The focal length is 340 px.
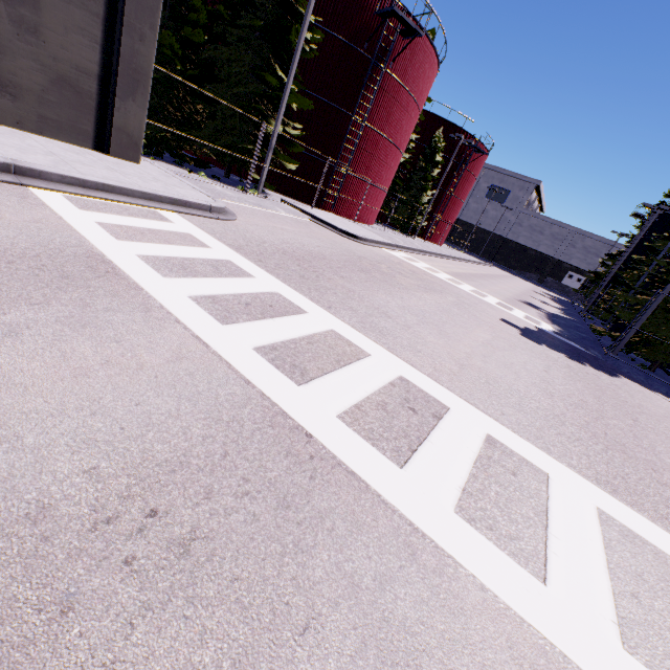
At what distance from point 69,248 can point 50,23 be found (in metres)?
8.00

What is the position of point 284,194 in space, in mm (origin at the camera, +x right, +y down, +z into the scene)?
(-3429, -9510, 22625)

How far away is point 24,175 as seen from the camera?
6.31m

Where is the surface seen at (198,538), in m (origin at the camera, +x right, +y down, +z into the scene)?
(-0.83, 1.24, 2.04)

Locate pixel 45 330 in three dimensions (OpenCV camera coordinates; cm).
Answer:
(-267, -4, 310)

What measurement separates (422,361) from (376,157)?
2261 centimetres

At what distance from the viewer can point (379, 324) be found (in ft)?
22.7

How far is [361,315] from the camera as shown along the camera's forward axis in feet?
22.9

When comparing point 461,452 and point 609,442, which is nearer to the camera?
point 461,452

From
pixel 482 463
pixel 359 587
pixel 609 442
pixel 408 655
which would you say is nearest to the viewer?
pixel 408 655

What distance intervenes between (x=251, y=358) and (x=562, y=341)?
47.8 feet

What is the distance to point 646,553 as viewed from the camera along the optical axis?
3.60m

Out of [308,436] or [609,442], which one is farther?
[609,442]

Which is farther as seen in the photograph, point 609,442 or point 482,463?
point 609,442

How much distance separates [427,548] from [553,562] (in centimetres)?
132

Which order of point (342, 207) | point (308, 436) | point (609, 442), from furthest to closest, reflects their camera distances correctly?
point (342, 207) > point (609, 442) > point (308, 436)

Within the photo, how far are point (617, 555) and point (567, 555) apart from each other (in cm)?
75

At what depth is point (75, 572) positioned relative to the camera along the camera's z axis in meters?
1.69

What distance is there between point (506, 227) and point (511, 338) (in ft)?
210

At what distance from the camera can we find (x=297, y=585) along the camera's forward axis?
2.02 m

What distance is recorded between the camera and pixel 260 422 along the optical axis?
311 centimetres

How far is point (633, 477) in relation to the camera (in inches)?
201

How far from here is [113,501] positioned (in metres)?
2.04
